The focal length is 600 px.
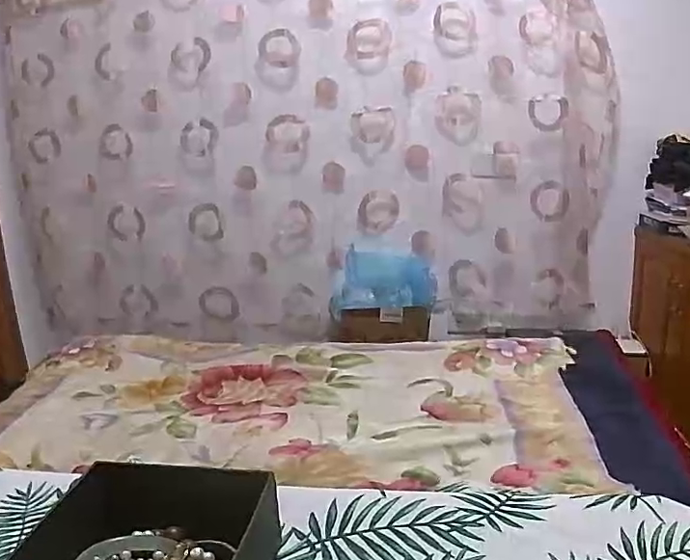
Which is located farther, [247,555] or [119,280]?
[119,280]

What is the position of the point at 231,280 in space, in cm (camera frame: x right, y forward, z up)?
(-42.9, 223.9, 0.1)

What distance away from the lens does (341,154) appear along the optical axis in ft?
7.053

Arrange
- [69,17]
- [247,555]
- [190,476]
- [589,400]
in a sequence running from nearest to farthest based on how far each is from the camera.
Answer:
1. [247,555]
2. [190,476]
3. [589,400]
4. [69,17]

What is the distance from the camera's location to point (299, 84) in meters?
2.091

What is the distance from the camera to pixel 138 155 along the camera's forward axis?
2142 mm

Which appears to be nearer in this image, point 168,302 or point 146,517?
point 146,517

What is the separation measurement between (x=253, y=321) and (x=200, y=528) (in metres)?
1.940

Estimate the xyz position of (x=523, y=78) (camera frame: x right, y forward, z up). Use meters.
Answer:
(0.653, 2.035, 0.762)

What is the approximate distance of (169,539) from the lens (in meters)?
0.318

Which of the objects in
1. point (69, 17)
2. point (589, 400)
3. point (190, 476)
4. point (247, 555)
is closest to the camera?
point (247, 555)

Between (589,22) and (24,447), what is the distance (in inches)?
88.20

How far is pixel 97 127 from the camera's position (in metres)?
2.114

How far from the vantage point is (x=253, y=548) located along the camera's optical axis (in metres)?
0.290

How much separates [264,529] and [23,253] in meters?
2.291

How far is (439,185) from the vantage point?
2.157m

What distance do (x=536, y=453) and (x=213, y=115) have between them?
1663 millimetres

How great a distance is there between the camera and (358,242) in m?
2.217

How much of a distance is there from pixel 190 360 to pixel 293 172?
3.079ft

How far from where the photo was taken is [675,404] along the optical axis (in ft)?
5.810

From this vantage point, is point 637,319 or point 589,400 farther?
point 637,319

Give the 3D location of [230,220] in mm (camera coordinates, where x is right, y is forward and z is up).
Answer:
(-420, 2192, 230)

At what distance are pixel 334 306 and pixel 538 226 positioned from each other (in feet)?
2.694
